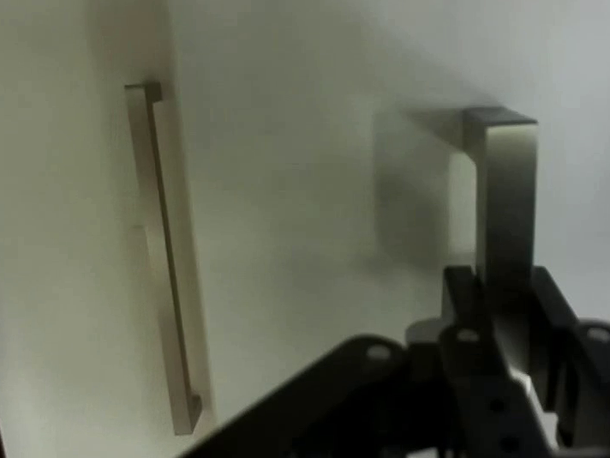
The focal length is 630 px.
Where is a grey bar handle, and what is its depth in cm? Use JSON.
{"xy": [144, 93], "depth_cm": 38.3}
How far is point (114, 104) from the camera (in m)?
0.41
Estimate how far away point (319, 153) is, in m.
0.18
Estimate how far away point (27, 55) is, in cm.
40.4
